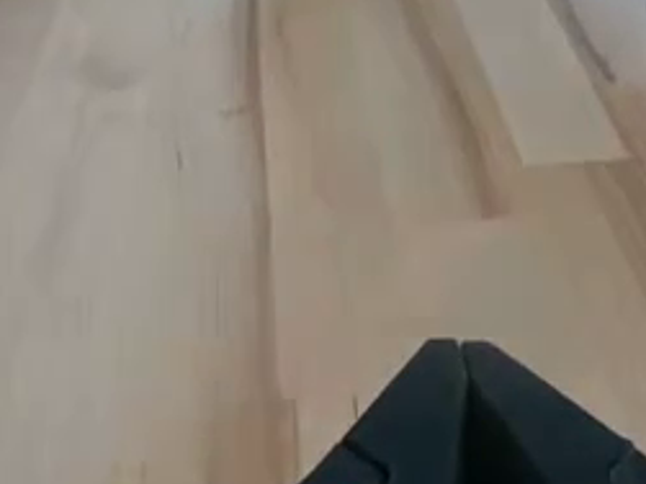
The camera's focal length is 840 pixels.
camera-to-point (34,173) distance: 12 inches.
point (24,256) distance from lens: 11 inches.
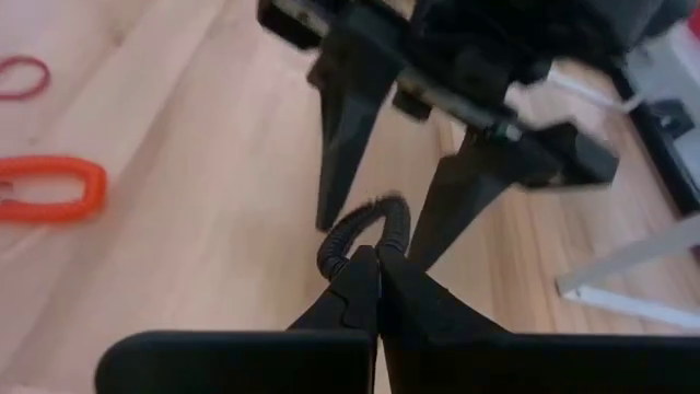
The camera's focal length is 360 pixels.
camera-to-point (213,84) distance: 10 inches.
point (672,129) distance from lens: 18 inches.
